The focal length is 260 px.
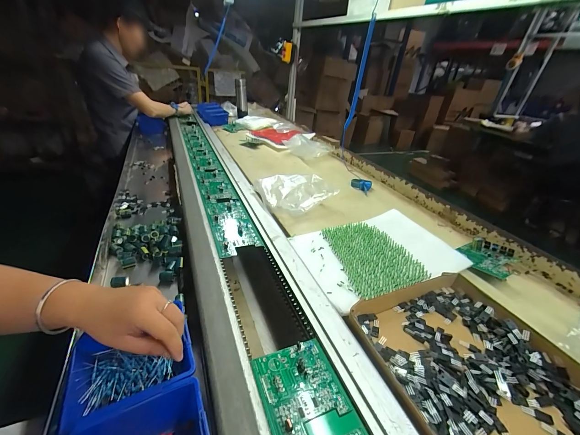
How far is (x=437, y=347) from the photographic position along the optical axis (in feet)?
1.177

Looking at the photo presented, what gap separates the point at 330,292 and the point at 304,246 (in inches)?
5.15

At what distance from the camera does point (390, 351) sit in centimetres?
35.5

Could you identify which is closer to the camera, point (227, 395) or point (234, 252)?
point (227, 395)

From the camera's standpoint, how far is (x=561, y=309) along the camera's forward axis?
0.431m

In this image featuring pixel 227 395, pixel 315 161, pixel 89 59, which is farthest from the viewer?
pixel 89 59

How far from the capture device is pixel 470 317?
1.320 ft

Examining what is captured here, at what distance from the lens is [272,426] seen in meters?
0.270

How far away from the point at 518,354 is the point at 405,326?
0.141 meters

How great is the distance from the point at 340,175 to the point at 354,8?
38.16 inches

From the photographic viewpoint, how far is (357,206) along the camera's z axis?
0.715 metres

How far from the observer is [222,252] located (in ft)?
1.646

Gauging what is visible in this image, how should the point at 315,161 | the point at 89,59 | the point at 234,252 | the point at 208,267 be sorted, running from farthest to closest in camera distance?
the point at 89,59, the point at 315,161, the point at 234,252, the point at 208,267

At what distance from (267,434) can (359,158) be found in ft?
2.785

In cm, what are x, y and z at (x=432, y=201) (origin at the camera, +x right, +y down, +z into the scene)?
(38.2, -4.2, 69.0)

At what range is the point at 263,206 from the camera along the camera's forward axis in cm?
67.3

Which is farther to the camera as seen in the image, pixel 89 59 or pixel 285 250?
pixel 89 59

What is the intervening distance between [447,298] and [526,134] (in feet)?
8.192

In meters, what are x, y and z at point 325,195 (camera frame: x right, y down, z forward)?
(0.092, -0.056, 0.667)

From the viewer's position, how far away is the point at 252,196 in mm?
718

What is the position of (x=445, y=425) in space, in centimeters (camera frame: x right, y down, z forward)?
(16.7, 22.4, 27.7)

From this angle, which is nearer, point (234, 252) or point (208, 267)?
point (208, 267)

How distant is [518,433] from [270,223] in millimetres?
490
